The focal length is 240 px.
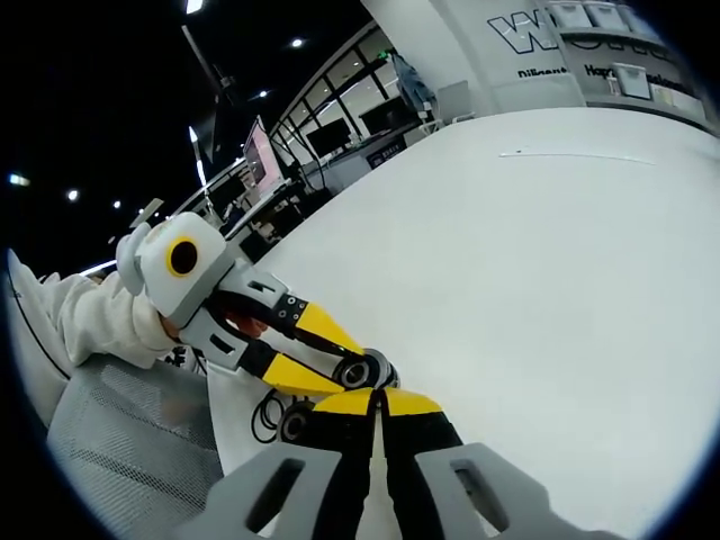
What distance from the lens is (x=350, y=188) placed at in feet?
2.161

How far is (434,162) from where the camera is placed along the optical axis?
47.1 cm

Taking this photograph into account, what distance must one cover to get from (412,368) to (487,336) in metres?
0.052

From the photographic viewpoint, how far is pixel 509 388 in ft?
0.329

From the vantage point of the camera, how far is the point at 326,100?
3484 millimetres

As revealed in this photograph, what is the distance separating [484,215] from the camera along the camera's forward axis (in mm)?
230

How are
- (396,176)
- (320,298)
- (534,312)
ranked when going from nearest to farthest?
(534,312), (320,298), (396,176)

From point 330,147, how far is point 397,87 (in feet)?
3.374

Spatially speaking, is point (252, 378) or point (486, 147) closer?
point (252, 378)

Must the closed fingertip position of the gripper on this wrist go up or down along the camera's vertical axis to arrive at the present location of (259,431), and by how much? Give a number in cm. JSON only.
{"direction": "down", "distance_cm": 6.8}

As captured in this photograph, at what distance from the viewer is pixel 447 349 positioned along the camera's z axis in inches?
5.54

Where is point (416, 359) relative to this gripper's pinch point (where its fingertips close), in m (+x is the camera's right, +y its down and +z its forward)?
(0.026, -0.008, 0.021)

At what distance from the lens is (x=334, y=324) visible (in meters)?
0.149

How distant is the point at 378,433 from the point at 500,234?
189 millimetres

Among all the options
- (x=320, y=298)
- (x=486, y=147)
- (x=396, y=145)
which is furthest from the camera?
(x=396, y=145)

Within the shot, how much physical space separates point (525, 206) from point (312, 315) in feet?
0.753

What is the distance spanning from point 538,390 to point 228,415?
265 millimetres

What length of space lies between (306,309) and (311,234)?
35.7 cm

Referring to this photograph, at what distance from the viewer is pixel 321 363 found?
18.5 centimetres

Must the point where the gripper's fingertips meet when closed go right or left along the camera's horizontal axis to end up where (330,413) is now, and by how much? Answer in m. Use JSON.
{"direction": "left", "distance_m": 0.020}

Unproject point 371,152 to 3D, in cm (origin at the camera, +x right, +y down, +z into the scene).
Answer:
(0.8, -112.5, 195.5)

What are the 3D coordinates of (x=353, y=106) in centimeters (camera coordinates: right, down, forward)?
(-29.4, -292.3, 333.2)

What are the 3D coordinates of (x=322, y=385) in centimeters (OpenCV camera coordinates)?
(-2.8, 6.2, 12.5)

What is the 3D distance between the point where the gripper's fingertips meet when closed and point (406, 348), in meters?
0.040

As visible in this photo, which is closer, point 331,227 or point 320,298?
point 320,298

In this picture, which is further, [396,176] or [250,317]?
[396,176]

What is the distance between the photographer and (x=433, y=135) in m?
0.794
